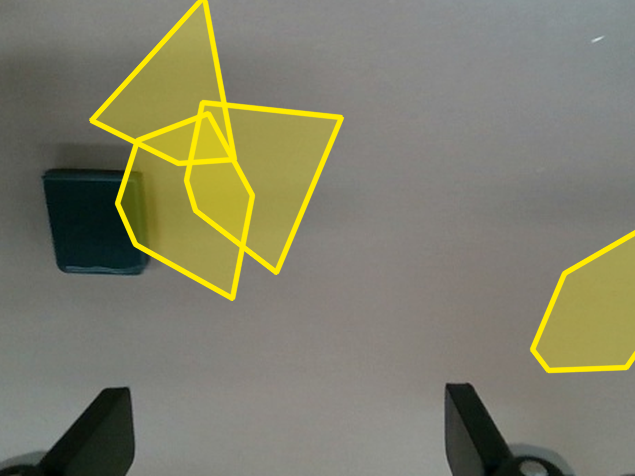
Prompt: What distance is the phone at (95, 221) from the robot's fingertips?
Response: 29.0cm

